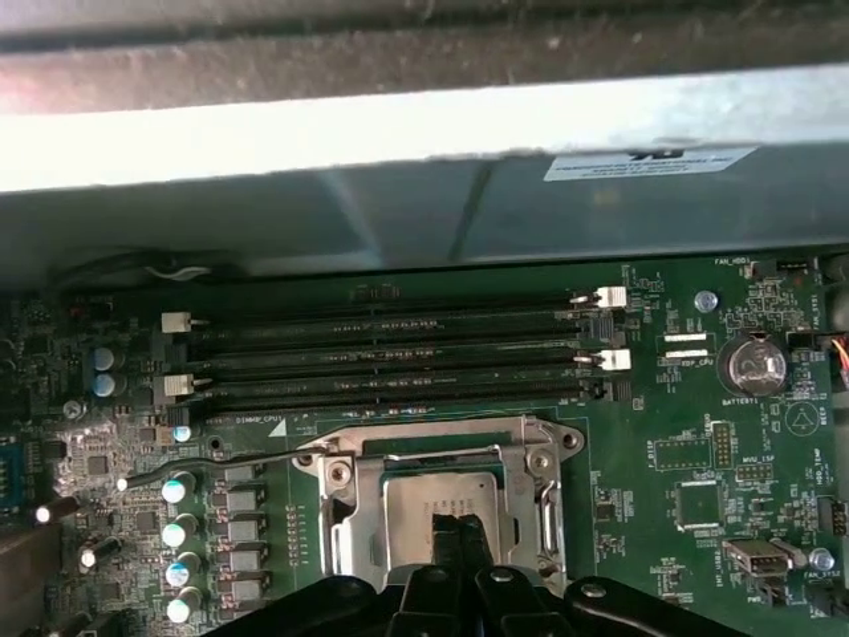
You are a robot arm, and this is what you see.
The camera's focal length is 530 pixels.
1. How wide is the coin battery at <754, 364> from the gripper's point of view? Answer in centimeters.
Around 2.3 centimeters.
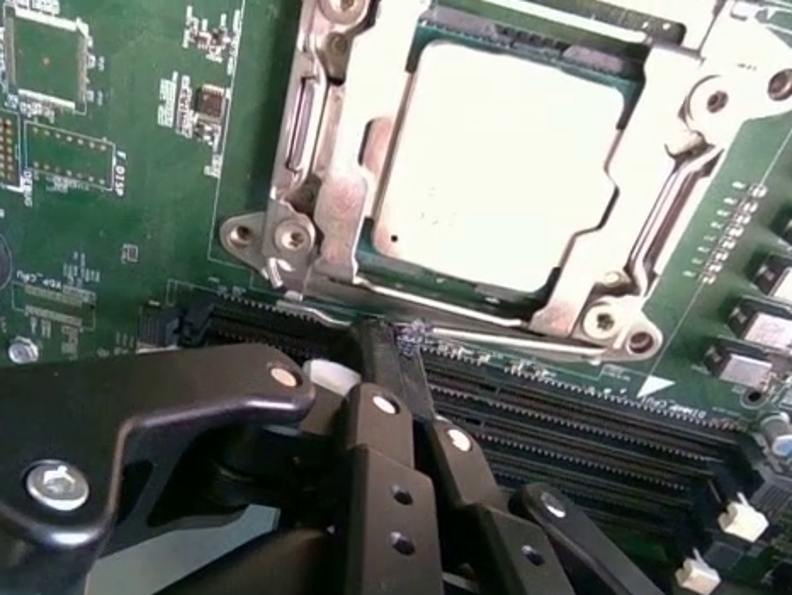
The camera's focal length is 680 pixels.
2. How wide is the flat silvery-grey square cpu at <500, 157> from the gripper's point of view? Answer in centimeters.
Around 4.3 centimeters.
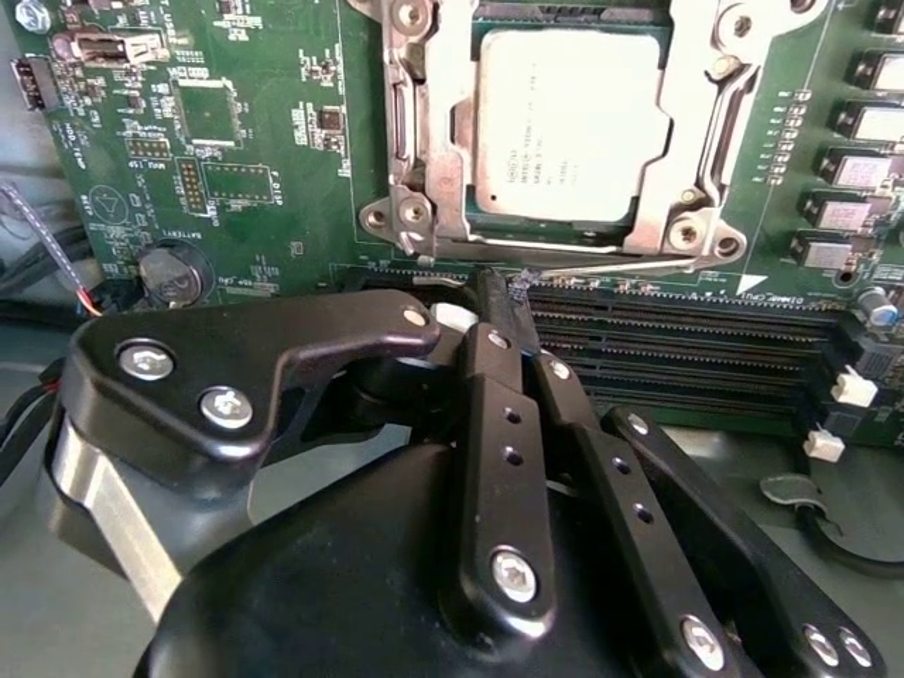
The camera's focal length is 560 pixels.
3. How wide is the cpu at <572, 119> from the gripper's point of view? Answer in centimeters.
Around 4.4 centimeters.
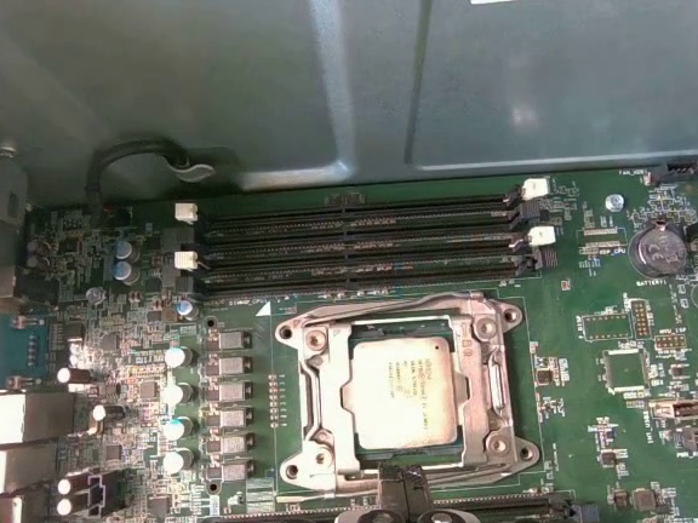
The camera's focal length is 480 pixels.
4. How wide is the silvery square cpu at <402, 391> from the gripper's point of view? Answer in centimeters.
Around 4.1 centimeters.
